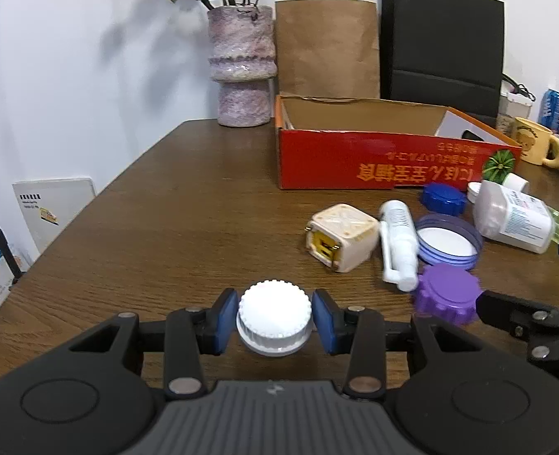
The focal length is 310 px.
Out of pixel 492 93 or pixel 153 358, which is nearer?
pixel 153 358

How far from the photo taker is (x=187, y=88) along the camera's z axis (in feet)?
2.145

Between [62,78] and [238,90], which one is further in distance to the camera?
[62,78]

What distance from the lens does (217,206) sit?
0.322 metres

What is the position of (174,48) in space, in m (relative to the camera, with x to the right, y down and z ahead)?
(-0.244, -0.416, 0.599)

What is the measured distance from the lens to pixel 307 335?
0.141 metres

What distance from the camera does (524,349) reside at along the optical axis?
0.153 metres

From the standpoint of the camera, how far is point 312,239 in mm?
241

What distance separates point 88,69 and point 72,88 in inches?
3.23

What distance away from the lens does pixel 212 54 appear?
1.656 ft

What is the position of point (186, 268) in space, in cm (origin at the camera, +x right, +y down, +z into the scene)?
(-7.5, 3.3, 23.8)

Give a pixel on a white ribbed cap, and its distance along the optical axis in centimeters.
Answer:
(274, 318), 14.1 centimeters

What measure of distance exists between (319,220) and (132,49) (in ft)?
2.239

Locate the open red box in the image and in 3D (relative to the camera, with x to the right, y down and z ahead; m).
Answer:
[360, 159], at (0.089, -0.075, 0.325)

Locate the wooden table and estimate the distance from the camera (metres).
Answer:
(179, 208), 0.320 metres

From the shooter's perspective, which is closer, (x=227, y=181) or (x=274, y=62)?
(x=227, y=181)

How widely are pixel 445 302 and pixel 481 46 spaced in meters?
0.569

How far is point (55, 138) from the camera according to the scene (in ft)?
2.390

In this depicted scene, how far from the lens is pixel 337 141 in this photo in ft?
1.027

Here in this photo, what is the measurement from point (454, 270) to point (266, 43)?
0.506 meters
